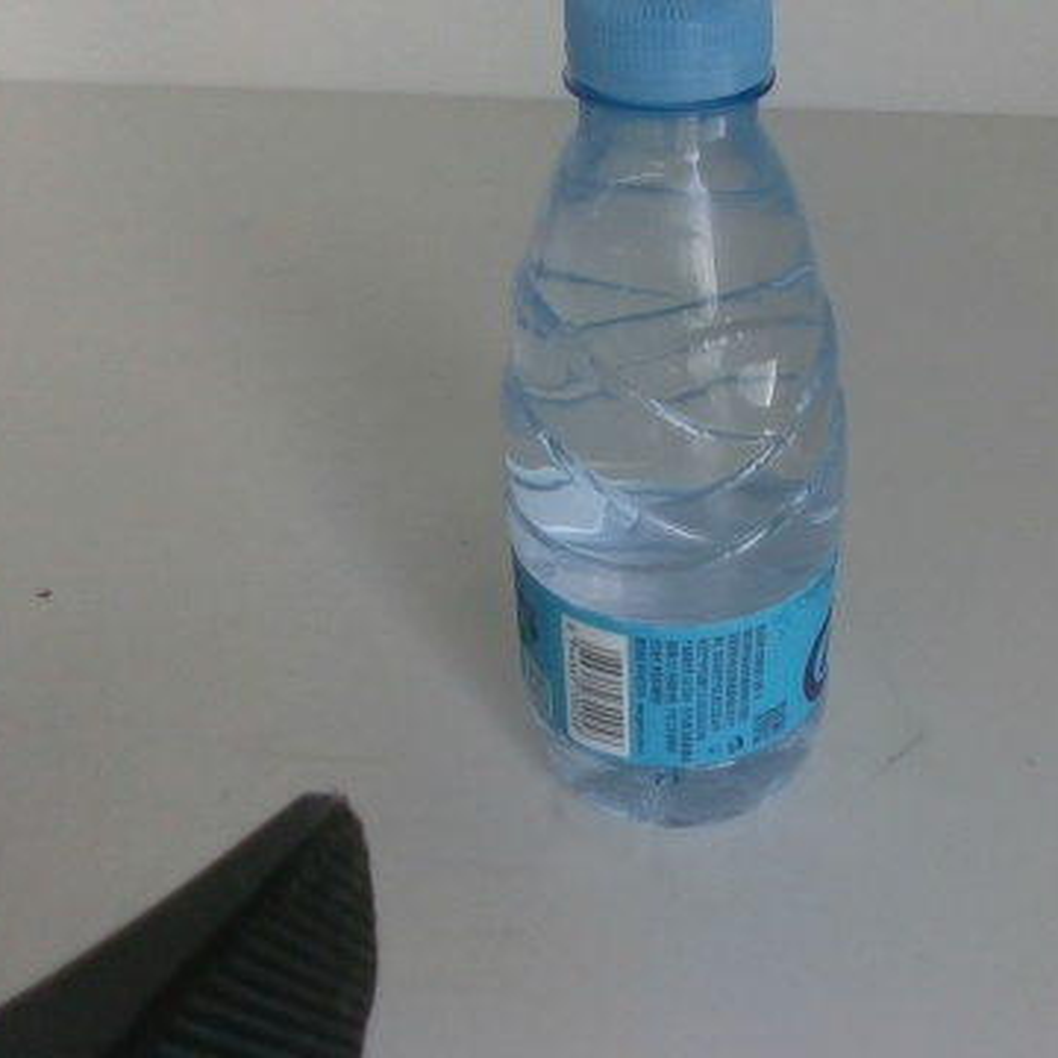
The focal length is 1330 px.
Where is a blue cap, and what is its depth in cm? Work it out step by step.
Location: (662, 54)
Endpoints: (568, 52), (768, 52)
Apparent size = 768 - 568 = 200 px
Physical size ≈ 3.0 cm
Distance = focal length × physical size / apparent size = 1330 × 3.0 / 200 = 19.9 cm
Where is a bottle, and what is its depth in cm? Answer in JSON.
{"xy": [668, 380], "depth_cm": 21.9}
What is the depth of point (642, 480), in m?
0.228
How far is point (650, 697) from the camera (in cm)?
25.5
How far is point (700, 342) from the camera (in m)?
0.216
